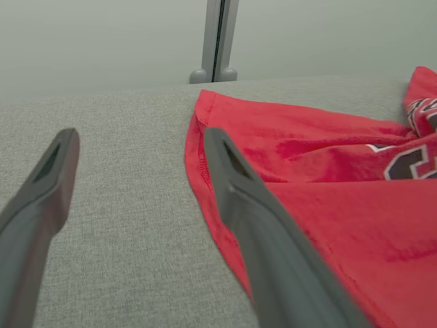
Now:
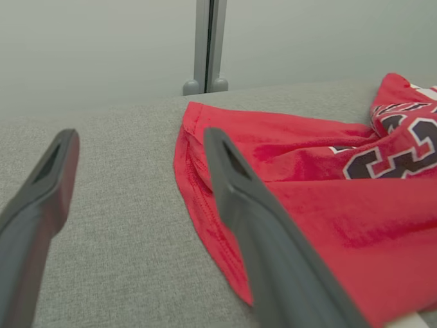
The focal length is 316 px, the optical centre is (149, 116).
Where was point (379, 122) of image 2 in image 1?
[424, 119]
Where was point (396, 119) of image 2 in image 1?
out of view
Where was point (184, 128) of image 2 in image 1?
[196, 118]
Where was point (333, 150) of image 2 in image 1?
[372, 148]
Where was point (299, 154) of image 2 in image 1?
[331, 151]
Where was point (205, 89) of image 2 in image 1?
[213, 79]
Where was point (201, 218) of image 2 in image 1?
[217, 223]
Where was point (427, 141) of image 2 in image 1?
out of view
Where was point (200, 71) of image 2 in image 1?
[209, 60]
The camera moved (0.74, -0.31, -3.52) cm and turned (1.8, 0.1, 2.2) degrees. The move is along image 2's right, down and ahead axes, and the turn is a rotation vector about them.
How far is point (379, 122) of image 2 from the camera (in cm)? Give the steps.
Same point in image 1: (424, 119)
Lens distortion: too large to triangulate
Depth by eye: about 26.6 cm
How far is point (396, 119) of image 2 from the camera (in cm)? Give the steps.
Same point in image 1: out of view, so can't triangulate
Depth by eye: about 24.4 cm
